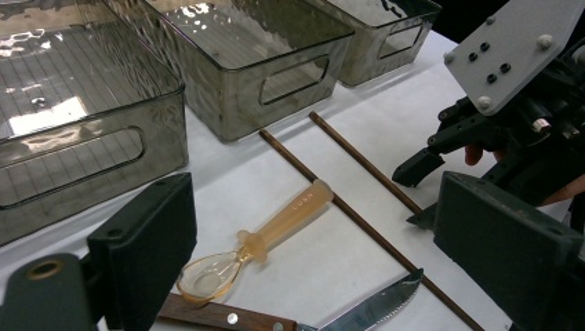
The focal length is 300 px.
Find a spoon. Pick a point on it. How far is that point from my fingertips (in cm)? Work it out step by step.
Where the fingertips would meet: at (317, 185), depth ~ 11.4 cm
Spoon: at (207, 276), depth ~ 19.2 cm
Ahead = object depth - fingertip depth = 19.2 - 11.4 = 7.8 cm
Right of the fingertips ~ -6.4 cm
Down from the fingertips ~ 6.4 cm
Straight-line distance = sqrt(ahead**2 + right**2 + down**2) = sqrt(7.8**2 + (-6.4)**2 + 6.4**2) = 11.9 cm
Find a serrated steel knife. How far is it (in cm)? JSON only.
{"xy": [215, 315], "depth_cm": 17.3}
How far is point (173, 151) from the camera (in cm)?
22.1
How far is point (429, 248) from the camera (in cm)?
23.3
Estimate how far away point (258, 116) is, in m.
0.27
